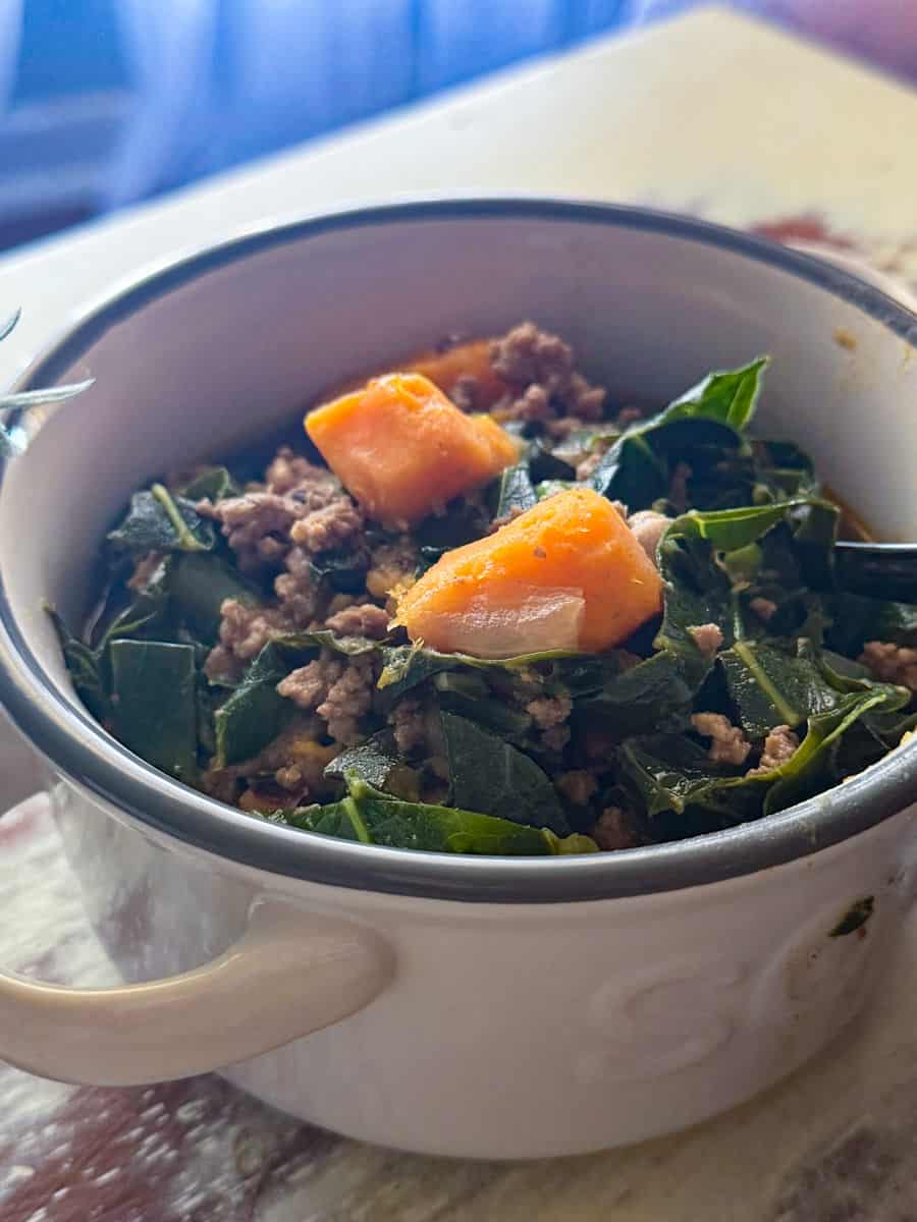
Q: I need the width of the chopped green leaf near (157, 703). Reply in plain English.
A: It measures about 0.01 m.
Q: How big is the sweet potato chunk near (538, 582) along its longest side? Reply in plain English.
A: Looks like 0.03 m.
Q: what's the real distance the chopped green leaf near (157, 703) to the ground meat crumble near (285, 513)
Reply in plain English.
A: Looks like 0.04 m.
